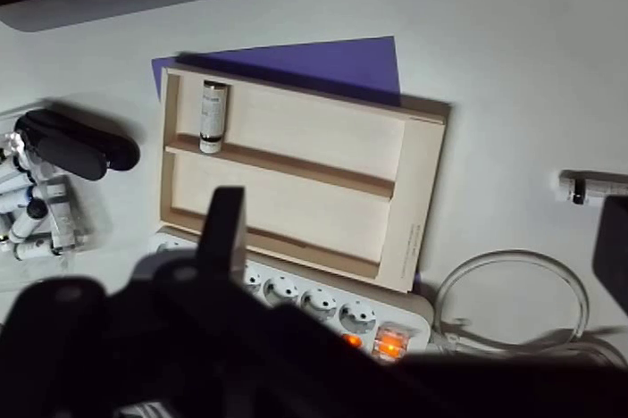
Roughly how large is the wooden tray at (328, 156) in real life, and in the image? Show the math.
True size ≈ 28.3 cm
Edges: (163, 151), (428, 205)
Size in the image = √((428 - 163)² + (205 - 151)²) = 270 px
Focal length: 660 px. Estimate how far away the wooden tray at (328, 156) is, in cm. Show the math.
Depth = focal length · true size / size in the image = 660 · 28.3 / 270 = 69.2 cm
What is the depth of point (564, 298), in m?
0.647
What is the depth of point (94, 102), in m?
0.727
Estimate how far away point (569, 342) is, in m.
0.656
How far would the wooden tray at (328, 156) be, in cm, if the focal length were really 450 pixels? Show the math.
Depth = focal length · true size / size in the image = 450 · 28.3 / 270 = 47.2 cm
